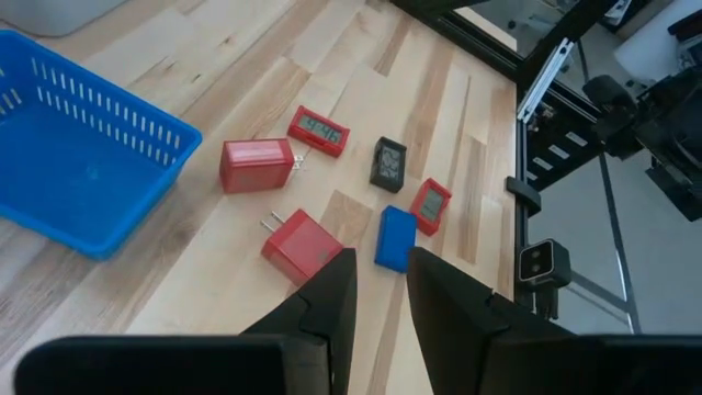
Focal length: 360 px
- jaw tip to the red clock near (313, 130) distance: 29.7cm.
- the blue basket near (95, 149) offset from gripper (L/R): Left 21.9cm.
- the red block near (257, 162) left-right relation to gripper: Left.
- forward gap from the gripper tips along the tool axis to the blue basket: 18.5cm.
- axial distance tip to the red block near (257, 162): 19.2cm.
